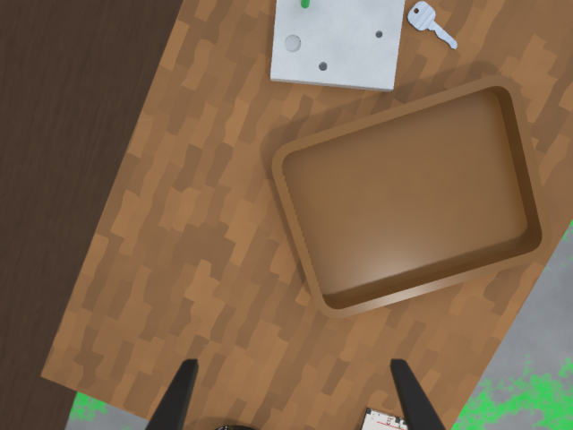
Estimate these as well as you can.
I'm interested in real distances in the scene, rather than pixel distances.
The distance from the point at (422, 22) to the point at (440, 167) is 115mm.
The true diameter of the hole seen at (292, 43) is 13mm.
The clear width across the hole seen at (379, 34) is 5mm.
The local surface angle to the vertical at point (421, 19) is 90°.
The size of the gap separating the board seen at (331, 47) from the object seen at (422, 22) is 6mm.
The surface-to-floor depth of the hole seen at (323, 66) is 7mm.
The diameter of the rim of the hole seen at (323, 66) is 7mm.
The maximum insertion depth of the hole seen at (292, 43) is 3mm.
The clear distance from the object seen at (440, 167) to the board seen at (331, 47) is 14mm.
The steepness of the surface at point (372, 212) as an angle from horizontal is 0°.
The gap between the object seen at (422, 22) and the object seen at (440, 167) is 29mm.
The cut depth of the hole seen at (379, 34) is 7mm.
